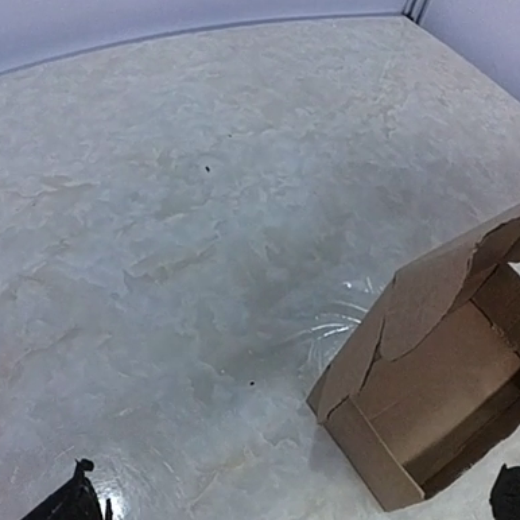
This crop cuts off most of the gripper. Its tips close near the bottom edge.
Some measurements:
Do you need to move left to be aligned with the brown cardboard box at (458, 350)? No.
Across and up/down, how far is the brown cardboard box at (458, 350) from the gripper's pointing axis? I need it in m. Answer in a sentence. In gripper coordinates, pointing the fingers straight at the brown cardboard box at (458, 350) calls for a shift of 0.129 m right and 0.124 m down.
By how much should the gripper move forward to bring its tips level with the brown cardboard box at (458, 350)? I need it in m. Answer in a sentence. The approach-axis offset between the TCP and the brown cardboard box at (458, 350) is 0.222 m.
